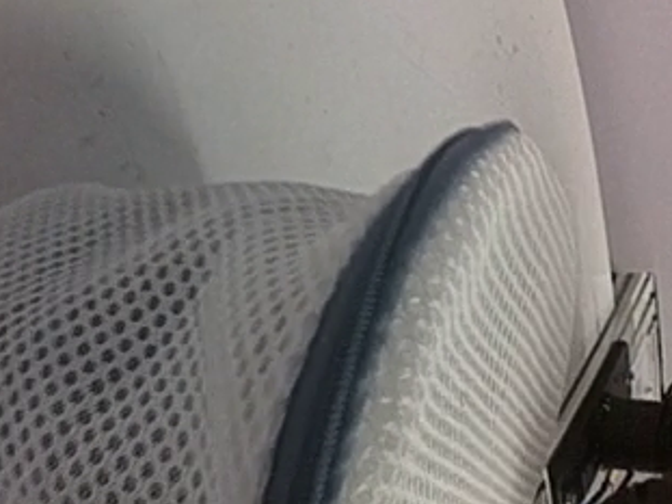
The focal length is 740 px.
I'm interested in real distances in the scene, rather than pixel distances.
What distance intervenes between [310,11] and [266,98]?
53mm

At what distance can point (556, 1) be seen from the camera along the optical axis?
1.897ft

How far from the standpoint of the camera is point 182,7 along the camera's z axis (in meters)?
0.265

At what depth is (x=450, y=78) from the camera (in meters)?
0.427

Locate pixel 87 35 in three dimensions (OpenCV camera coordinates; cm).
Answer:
(-8.3, -7.3, 23.2)

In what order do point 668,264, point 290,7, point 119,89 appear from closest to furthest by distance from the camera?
point 119,89 < point 290,7 < point 668,264

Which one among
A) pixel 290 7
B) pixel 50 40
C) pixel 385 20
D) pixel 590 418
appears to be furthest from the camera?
pixel 590 418

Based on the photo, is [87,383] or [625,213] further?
[625,213]

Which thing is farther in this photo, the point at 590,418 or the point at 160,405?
the point at 590,418

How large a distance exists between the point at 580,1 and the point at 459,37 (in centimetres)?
25.9

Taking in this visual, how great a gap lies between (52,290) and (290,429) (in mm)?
73

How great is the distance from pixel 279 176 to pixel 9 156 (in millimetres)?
126

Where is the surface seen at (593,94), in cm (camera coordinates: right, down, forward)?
(24.6, -14.7, 66.5)

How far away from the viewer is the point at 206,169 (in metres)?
0.276

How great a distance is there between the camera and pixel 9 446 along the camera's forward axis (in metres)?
0.125

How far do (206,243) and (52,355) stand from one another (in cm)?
3.6

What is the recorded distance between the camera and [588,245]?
0.650 metres

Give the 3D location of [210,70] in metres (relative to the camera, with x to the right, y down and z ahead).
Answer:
(-0.048, -0.070, 0.278)

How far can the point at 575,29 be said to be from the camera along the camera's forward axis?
2.107 ft

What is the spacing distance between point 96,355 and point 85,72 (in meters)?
0.139

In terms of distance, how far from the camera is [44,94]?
0.220 m

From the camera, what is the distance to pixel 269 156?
0.997 feet

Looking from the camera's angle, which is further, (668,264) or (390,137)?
(668,264)
